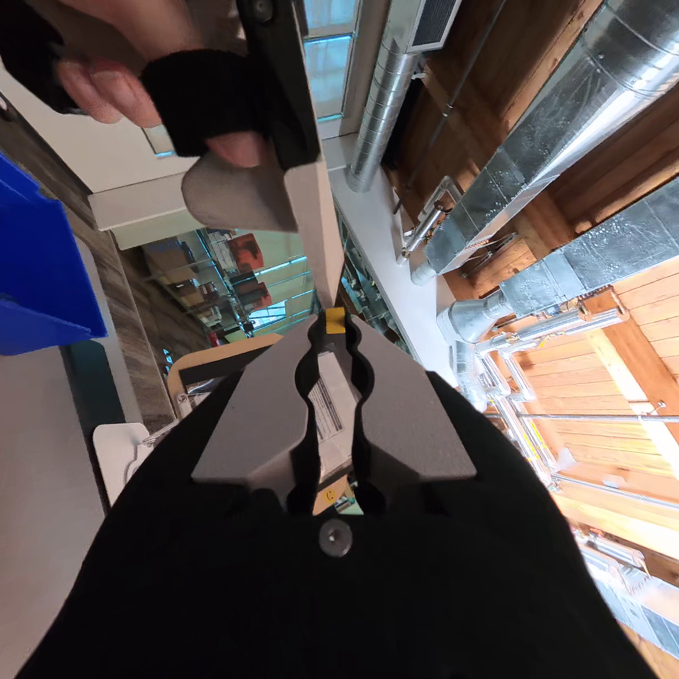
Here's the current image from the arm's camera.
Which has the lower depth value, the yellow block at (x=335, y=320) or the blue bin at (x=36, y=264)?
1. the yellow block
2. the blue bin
1.
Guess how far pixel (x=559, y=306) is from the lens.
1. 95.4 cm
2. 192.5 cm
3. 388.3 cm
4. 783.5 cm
2.
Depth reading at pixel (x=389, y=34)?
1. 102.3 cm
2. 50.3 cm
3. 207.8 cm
3.
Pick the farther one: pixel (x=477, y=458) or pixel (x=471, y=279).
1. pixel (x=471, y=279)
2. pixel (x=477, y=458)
1.
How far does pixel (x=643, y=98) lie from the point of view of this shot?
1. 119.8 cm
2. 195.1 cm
1.
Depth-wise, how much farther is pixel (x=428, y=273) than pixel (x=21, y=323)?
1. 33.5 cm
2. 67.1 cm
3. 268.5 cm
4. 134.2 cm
3.
